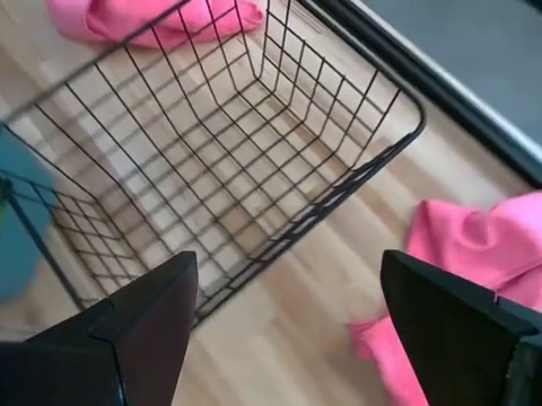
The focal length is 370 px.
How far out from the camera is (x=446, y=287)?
0.08 metres

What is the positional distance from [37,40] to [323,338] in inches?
19.64

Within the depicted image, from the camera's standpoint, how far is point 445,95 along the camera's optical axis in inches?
16.11

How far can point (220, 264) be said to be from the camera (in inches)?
14.53

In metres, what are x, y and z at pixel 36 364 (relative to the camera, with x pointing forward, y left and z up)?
(0.040, 0.026, -0.018)

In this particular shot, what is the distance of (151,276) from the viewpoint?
0.09 metres

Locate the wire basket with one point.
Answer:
[232,148]

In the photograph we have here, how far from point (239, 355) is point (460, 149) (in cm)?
31.5

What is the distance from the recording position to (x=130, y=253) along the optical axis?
37.3 cm

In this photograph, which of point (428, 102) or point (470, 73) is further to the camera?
point (470, 73)

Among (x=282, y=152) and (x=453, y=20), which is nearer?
(x=282, y=152)

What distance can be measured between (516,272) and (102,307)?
36.9 cm

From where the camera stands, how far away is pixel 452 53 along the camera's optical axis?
4.948ft

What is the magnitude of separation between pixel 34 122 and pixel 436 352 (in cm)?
48.2

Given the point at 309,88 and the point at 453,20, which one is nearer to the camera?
the point at 309,88

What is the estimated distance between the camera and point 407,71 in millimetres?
423

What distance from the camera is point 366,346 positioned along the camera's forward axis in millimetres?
327

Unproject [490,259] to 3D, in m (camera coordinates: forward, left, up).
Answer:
(0.340, -0.200, -0.052)
